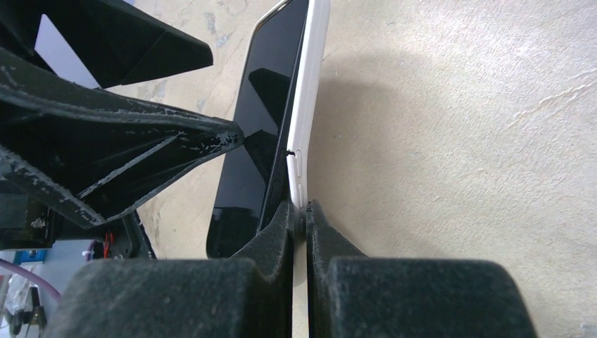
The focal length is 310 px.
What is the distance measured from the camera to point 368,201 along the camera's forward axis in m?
0.183

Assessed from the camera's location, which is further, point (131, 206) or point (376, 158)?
point (376, 158)

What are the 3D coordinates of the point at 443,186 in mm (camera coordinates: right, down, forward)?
(71, 6, 156)

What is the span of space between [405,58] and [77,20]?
0.185 meters

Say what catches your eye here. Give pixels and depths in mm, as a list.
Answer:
- white plastic phone case (310, 84): 139 mm

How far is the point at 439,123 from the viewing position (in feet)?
0.528

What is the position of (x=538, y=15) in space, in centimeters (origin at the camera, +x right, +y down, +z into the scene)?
(10.7, -7.2, 13.8)

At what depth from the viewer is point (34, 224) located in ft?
1.107

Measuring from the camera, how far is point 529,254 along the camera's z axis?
0.129 meters

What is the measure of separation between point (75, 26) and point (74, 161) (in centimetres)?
9.1

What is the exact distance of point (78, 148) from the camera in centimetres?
12.6

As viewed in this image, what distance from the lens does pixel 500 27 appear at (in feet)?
0.482

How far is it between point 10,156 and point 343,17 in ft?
0.645

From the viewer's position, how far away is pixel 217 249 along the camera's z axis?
0.549ft

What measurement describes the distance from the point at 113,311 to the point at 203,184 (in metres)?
0.285

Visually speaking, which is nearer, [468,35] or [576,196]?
[576,196]

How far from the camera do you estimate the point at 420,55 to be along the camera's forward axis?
0.172 metres

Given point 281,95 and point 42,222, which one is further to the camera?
point 42,222
